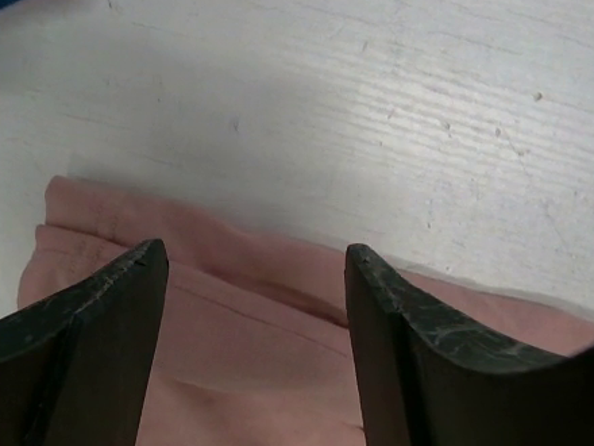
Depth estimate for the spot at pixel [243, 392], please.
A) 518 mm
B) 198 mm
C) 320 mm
B)

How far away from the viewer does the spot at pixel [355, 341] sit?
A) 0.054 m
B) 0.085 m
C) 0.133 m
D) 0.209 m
C)

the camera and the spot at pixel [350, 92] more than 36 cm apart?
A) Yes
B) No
B)

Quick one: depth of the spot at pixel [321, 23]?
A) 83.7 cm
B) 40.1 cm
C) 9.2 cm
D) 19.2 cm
D)

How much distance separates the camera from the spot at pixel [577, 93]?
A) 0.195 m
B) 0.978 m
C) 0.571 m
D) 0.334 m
A)

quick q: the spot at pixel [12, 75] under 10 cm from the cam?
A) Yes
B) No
B)

